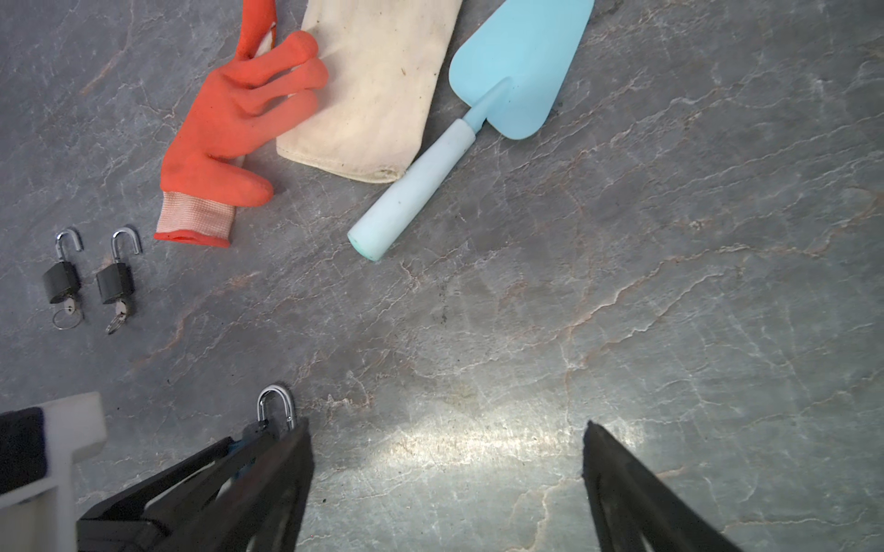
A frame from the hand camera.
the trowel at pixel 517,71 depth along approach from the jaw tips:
0.154 m
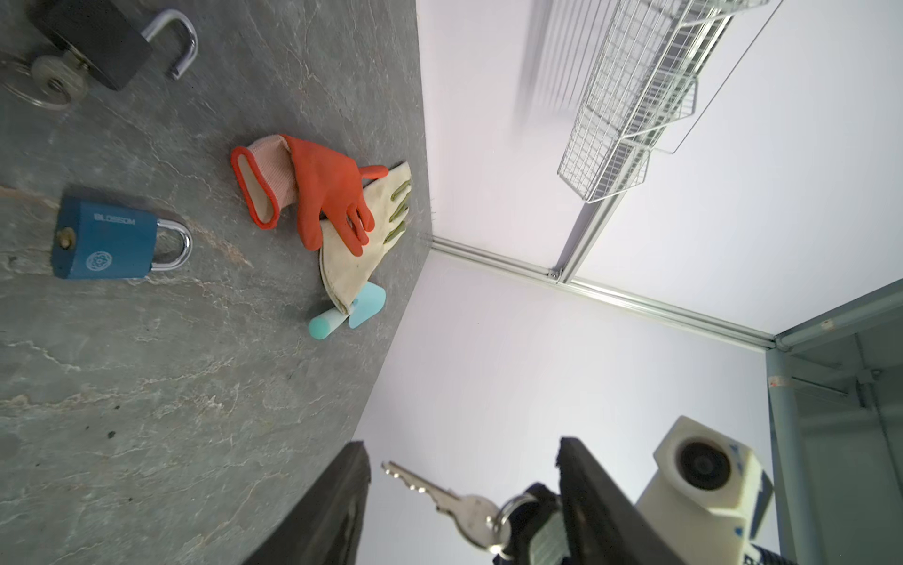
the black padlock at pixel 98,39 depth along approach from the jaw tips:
0.118 m
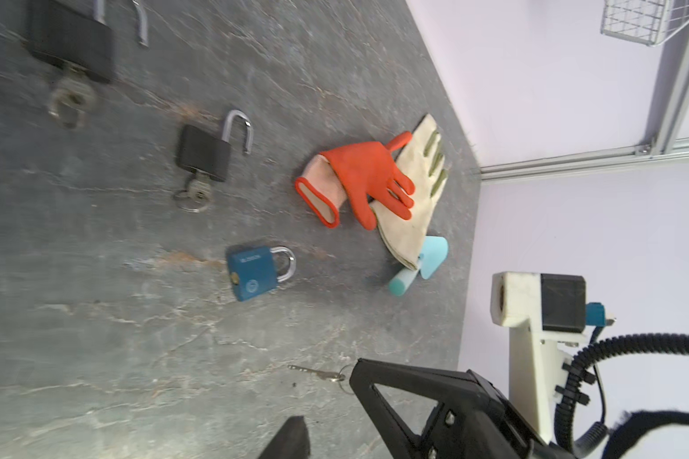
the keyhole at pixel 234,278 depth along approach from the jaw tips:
0.153 m
